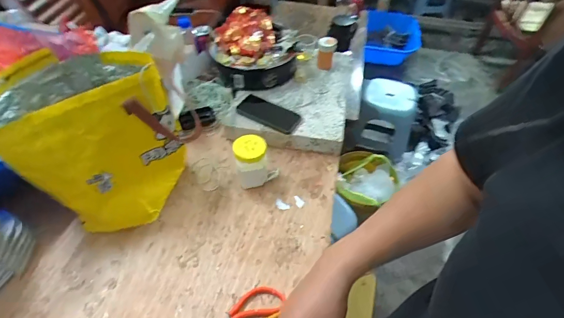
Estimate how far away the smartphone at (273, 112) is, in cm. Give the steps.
Edges: (240, 102), (297, 126)
Physical span across the line of sight ≈ 16.1 cm
Span in the image = √((297 - 240)² + (126 - 102)²) = 62 px
Focal length ≈ 350 px
Depth = focal length · physical span / span in the image = 350 · 16.1 / 62 = 90.9 cm
